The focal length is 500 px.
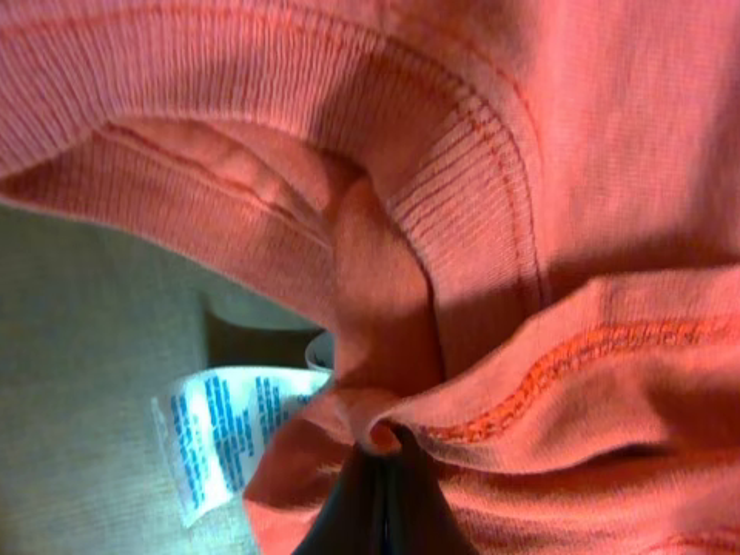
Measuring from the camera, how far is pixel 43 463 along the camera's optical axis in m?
0.111

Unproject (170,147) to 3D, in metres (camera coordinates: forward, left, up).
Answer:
(0.083, 0.033, 0.021)

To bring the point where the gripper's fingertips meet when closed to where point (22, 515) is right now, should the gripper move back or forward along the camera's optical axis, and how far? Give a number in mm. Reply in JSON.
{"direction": "forward", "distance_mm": 22}

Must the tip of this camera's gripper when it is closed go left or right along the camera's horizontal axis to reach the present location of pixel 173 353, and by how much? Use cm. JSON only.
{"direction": "left", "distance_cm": 4.2}

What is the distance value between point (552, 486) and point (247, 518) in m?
0.062

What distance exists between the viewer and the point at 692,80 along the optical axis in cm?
7.8

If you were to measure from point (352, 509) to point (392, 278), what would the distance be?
0.034 meters

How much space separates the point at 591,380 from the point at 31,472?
12.0 centimetres

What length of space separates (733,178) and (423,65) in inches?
2.23

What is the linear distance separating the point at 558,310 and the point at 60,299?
0.302ft

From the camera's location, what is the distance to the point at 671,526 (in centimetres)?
10.0

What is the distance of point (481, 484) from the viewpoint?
3.70 inches

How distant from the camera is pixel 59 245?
9.3 cm

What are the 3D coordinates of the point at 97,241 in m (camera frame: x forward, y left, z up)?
(0.092, 0.049, 0.007)

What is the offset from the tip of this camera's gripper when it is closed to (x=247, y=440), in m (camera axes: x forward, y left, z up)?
(0.010, 0.028, 0.000)

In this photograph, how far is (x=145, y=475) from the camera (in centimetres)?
11.1

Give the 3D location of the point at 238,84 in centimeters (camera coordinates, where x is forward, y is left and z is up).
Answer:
(7.3, 1.9, 2.8)

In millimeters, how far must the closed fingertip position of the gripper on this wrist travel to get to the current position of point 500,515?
26

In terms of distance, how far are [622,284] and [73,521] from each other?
12.9 centimetres

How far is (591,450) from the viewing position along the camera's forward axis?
0.092 m

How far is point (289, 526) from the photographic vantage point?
0.102 m

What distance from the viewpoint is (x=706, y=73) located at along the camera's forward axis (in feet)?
0.254
